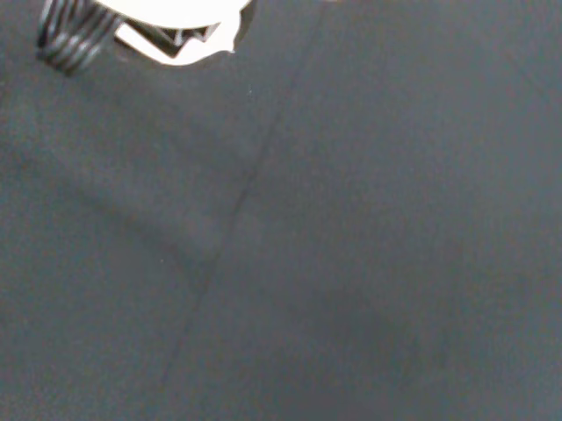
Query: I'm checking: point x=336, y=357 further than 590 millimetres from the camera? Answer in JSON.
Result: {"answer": false}
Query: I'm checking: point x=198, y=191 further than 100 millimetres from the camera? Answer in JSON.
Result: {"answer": true}
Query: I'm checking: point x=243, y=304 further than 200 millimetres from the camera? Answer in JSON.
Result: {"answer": true}
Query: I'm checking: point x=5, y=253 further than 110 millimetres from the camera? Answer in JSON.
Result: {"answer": true}
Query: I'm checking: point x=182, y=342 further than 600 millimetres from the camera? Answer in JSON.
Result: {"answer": false}
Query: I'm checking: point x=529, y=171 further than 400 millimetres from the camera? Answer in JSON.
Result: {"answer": true}
